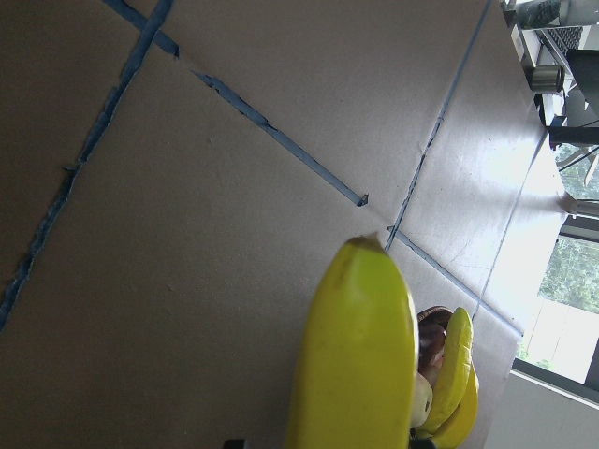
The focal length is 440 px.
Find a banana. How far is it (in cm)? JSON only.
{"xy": [357, 364], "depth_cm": 11.6}
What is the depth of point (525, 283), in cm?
108.1
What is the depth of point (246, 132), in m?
0.378
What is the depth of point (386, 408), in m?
0.116
